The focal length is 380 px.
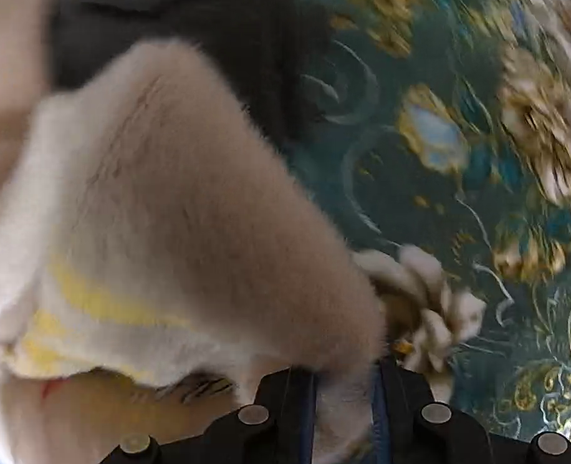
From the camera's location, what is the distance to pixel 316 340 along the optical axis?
112mm

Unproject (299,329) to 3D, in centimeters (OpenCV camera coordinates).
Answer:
(0.4, 2.9, 11.3)

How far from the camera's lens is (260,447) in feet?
0.243

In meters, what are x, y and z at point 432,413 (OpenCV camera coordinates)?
(0.032, 0.041, 0.074)

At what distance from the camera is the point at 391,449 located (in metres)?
0.070

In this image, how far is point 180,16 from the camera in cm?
22.9

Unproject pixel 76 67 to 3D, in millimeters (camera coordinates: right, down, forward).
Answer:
(-149, -112, 221)

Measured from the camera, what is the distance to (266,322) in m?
0.115

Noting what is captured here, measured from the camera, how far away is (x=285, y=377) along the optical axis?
10.0 cm

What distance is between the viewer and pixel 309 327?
11.3 centimetres

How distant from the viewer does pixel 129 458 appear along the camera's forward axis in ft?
0.221

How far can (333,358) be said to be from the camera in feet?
0.363
